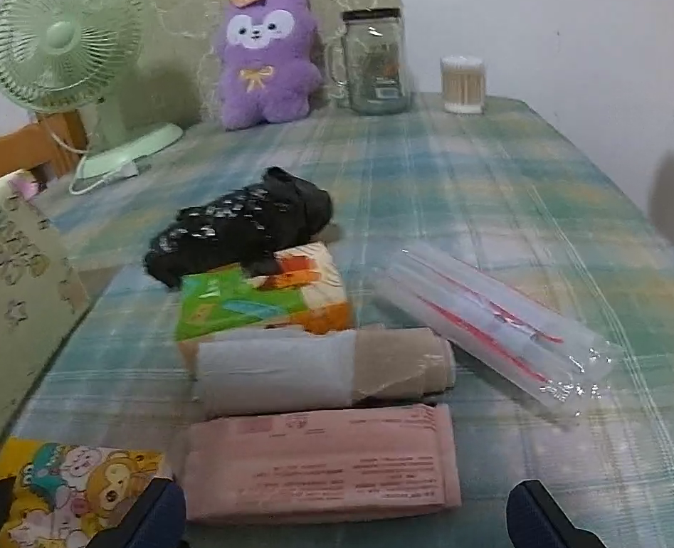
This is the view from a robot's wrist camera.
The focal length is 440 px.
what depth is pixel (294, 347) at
156 millimetres
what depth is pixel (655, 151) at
585 millimetres
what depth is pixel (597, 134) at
594 millimetres
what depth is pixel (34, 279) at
194 millimetres
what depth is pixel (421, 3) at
537 millimetres
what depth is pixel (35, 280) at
195 millimetres
